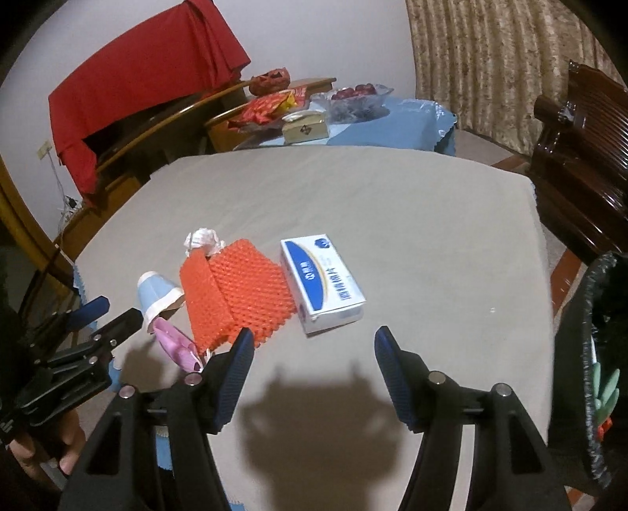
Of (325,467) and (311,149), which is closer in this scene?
(325,467)

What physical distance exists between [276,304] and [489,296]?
0.231m

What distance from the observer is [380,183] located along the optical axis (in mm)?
382

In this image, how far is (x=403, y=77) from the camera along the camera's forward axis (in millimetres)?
1784

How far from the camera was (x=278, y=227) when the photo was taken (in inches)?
14.20

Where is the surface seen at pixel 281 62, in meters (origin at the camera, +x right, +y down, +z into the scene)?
(-0.237, -1.425, 1.358)

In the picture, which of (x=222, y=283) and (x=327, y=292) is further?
(x=222, y=283)

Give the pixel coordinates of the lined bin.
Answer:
[589, 354]

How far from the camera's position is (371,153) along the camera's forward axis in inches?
18.26

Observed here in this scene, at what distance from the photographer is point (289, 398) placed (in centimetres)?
19.0

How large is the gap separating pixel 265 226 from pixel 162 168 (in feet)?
3.945

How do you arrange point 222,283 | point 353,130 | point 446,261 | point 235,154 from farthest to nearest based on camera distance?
point 235,154
point 353,130
point 222,283
point 446,261

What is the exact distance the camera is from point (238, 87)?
3.361 feet

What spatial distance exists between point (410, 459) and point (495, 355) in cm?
12.1

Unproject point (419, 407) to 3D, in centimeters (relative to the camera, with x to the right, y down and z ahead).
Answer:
(3.4, 4.9, 6.2)

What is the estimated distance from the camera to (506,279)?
211 millimetres

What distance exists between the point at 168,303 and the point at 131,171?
126.0 cm

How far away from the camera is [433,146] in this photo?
0.637 m
